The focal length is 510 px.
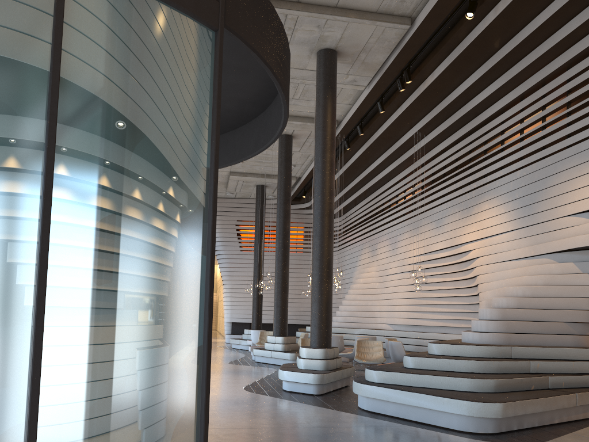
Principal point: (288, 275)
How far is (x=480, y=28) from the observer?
8000 mm

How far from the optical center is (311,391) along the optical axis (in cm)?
804

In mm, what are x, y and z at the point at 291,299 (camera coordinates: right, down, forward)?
(115, 997, 21382)

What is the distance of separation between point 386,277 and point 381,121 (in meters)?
4.85

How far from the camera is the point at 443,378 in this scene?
6.32 m

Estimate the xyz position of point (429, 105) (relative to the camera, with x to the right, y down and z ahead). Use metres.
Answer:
(2.98, -3.62, 10.74)

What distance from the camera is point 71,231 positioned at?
5.33ft

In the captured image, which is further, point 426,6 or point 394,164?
point 394,164

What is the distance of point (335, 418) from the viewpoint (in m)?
6.25

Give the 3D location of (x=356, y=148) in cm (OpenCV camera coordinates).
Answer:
(190, -356, 1414)

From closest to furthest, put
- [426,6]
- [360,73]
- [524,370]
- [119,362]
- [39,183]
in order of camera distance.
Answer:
[39,183]
[119,362]
[524,370]
[426,6]
[360,73]

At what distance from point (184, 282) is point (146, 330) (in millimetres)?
237

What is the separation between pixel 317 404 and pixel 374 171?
954cm

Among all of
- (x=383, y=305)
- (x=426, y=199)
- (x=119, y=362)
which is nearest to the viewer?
(x=119, y=362)

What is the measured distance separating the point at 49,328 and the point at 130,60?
0.96 m

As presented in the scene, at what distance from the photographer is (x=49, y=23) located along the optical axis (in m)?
1.62

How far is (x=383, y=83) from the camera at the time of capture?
10.2 metres

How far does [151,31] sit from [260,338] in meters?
13.6

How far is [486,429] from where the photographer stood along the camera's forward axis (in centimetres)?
559

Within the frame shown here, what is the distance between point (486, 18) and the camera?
25.7 feet

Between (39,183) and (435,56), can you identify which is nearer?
(39,183)

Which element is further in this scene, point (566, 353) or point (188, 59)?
point (566, 353)

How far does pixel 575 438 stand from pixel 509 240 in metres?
4.50
